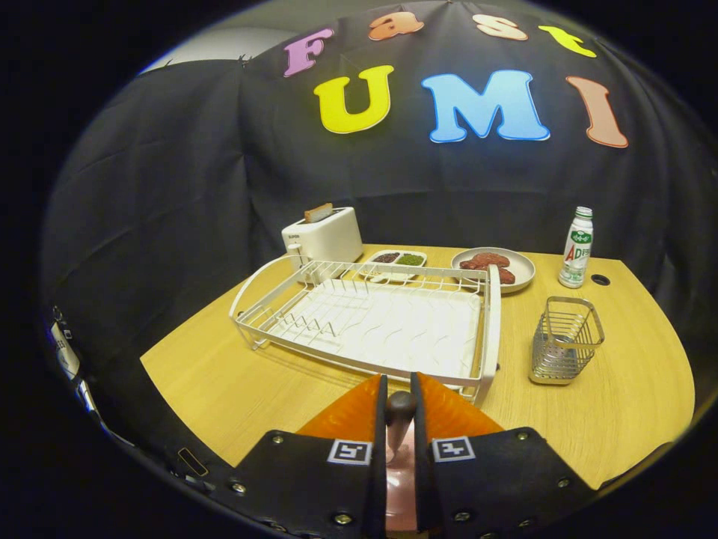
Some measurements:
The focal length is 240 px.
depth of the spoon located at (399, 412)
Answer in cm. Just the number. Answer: 9.2
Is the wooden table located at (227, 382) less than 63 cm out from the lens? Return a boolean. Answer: true
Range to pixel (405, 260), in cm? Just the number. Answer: 63.5
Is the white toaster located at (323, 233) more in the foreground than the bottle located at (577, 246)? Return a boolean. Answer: false
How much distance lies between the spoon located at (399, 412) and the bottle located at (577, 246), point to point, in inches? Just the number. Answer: 19.6
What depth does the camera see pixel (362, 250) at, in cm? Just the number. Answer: 73.4
